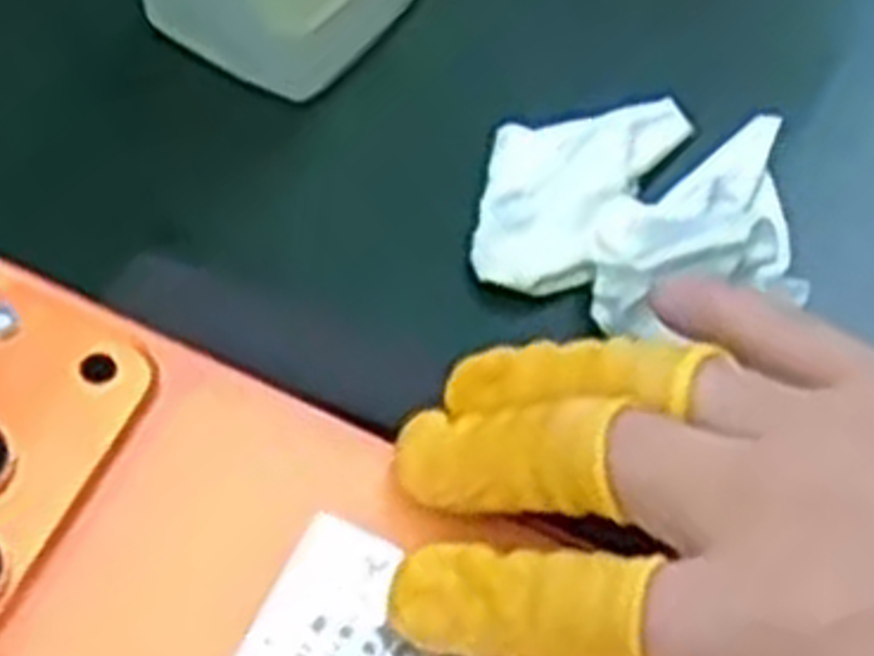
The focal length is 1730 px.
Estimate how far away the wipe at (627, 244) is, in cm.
37.3
